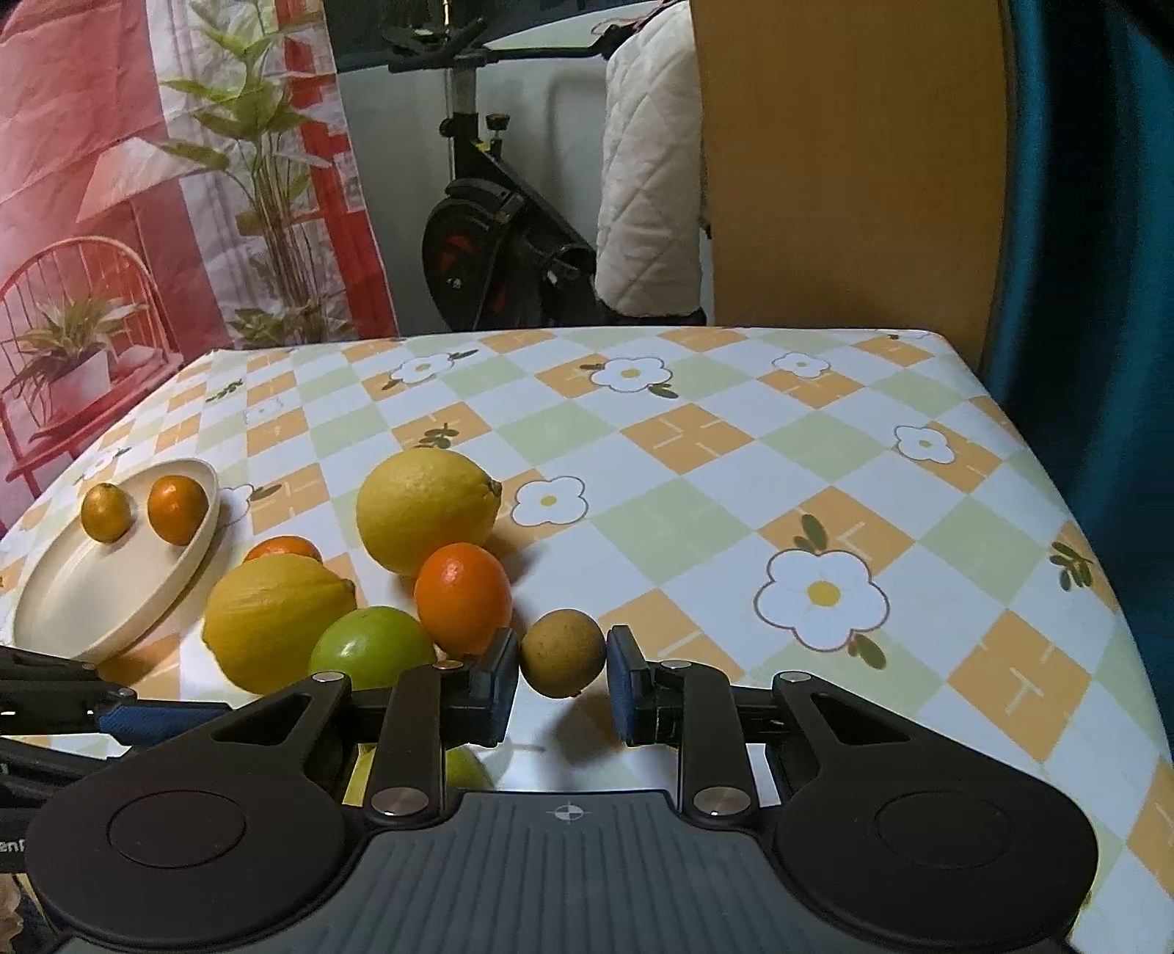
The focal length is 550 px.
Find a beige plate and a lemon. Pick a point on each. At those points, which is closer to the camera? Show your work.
Beige plate: pixel (100, 588), depth ≈ 27.3 cm
Lemon: pixel (425, 498), depth ≈ 21.4 cm
Comparison: 21.4 < 27.3
Closer to the camera: lemon
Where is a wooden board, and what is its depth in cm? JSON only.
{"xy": [858, 120], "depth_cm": 33.5}
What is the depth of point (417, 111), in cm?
125.9
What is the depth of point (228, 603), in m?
0.181
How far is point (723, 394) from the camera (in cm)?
33.7
